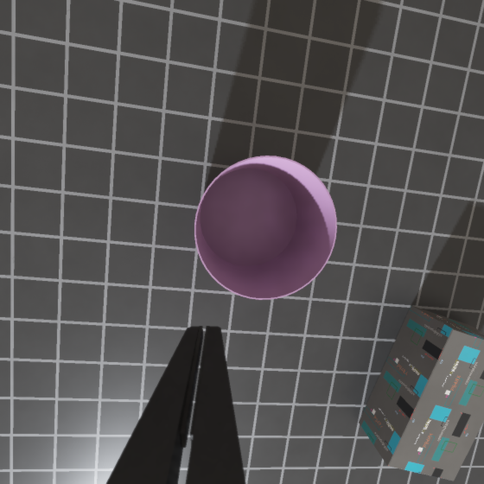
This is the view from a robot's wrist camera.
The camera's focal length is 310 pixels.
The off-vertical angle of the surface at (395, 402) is 0°.
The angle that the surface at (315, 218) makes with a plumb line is 2°.
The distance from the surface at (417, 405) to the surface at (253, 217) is 11.6 inches.
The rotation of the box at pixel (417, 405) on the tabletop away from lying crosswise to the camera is 70°.
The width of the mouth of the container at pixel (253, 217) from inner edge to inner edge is 4.8 inches.
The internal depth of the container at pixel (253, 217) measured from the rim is 4.1 inches.
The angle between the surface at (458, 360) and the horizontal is 0°.
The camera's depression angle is 78°.
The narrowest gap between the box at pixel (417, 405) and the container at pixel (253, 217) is 7.6 inches.
